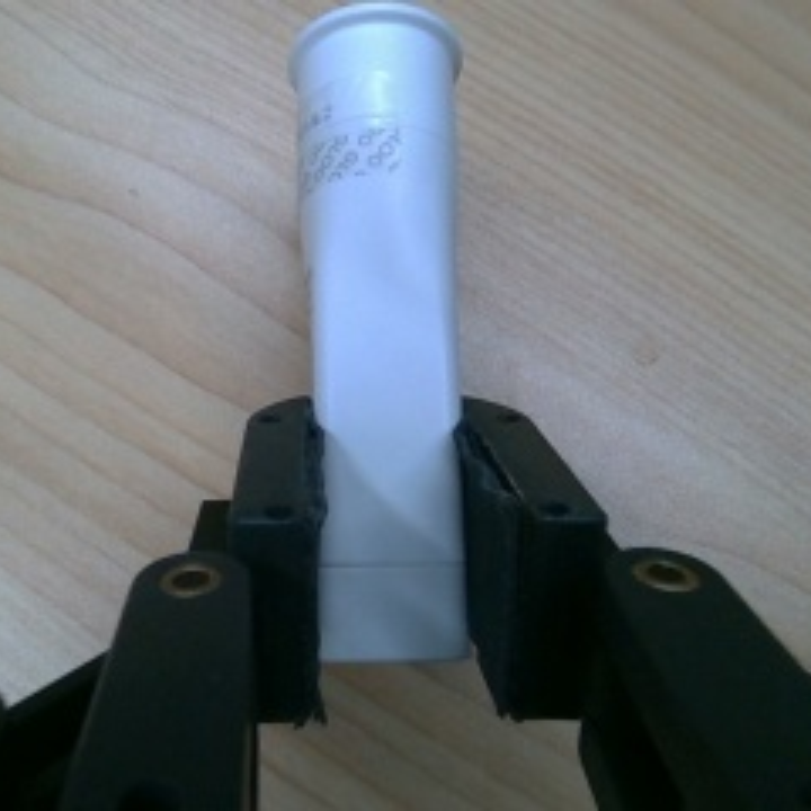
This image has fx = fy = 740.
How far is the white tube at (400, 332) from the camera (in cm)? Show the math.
Real size: about 1.5 cm
Endpoints: (313, 334), (455, 331)
Size in pixels = sqrt((455 - 313)^2 + (334 - 331)^2) = 142 px
Depth = focal length * real size / size in pixels = 740 * 1.5 / 142 = 7.8 cm
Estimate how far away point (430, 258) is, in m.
0.08
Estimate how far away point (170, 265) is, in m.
0.14
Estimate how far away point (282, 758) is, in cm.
11.5
